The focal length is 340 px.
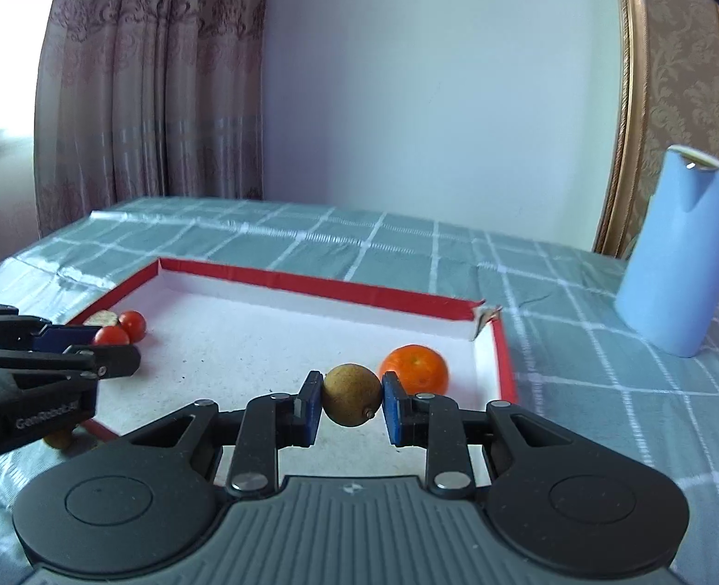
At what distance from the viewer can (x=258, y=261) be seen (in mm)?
399

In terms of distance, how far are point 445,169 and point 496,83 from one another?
1.066 ft

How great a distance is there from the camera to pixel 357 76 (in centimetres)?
99.7

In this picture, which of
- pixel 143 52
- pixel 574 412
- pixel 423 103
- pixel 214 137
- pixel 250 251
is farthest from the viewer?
pixel 214 137

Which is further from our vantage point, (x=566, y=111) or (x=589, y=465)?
(x=566, y=111)

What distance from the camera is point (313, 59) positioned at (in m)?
1.028

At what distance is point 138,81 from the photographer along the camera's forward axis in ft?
2.245

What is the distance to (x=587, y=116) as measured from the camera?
730 millimetres

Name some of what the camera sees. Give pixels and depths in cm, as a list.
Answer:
- brown fruit (352, 401): 12.0 cm

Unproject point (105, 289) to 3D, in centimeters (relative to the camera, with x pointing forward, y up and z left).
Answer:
(31.4, 0.5, 28.7)

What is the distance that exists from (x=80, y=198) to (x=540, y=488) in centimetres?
113.1

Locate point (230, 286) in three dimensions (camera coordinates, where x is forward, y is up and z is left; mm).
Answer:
(307, 6, 120)

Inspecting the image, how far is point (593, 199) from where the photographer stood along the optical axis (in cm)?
82.1

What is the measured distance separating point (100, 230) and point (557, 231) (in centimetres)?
115.1

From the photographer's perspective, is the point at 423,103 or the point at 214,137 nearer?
the point at 423,103

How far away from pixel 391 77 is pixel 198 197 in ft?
2.489

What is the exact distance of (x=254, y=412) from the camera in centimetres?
8.4

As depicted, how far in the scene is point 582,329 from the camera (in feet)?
1.029
